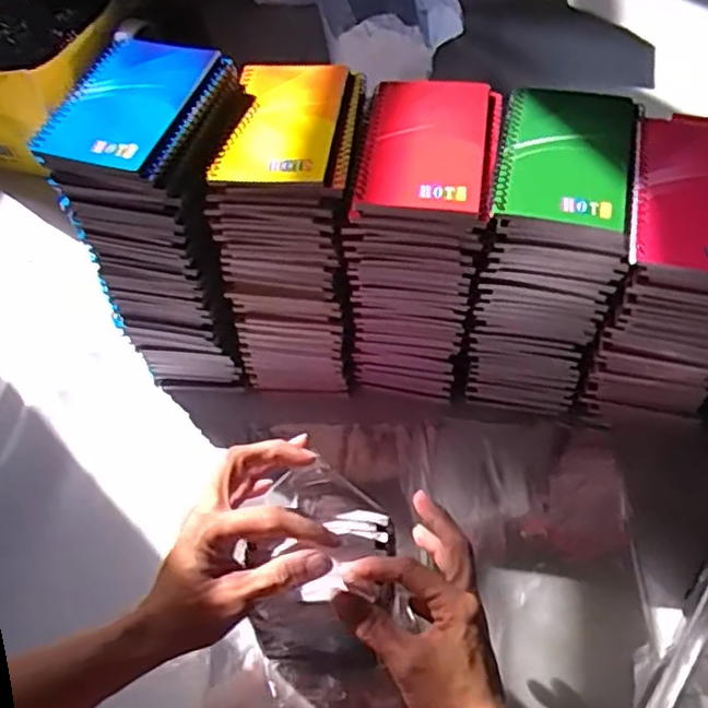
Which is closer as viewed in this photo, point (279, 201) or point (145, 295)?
point (279, 201)

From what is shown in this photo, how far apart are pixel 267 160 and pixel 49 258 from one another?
0.390m

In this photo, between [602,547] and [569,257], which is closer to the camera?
[569,257]

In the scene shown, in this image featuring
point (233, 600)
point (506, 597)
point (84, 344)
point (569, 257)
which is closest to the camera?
point (233, 600)

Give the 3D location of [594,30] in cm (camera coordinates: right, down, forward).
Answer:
(31.4, -42.3, 96.4)

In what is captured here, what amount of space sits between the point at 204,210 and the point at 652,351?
337mm

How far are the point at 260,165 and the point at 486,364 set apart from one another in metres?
0.245

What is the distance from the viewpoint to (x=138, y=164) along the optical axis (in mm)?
471

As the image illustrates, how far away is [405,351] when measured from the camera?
2.007 feet

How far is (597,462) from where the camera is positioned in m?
0.658

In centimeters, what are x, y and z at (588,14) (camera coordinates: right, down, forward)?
(30.7, -44.5, 96.9)

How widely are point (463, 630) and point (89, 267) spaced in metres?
0.565

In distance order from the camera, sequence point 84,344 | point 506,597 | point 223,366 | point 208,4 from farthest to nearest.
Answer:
point 208,4
point 84,344
point 223,366
point 506,597

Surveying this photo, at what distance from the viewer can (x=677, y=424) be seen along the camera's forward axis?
0.616 meters

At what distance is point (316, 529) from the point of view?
1.341ft

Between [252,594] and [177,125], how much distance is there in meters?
0.301

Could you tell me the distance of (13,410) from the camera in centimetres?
65.7

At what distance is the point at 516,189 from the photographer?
0.469 metres

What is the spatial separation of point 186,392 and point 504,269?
322 millimetres

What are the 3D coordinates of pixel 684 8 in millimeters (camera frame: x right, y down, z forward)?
(426, -446, 952)

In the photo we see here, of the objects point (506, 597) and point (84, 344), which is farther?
point (84, 344)

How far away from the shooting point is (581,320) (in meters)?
0.534

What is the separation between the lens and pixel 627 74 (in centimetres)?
89.3
